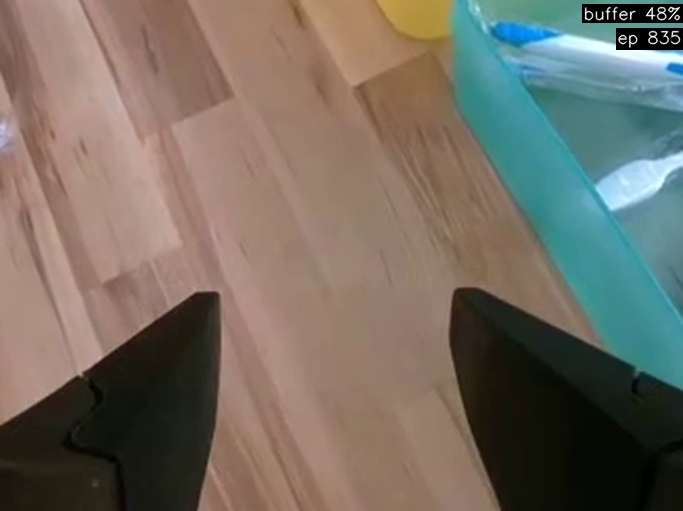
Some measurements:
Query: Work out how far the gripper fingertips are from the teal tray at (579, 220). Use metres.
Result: 0.123
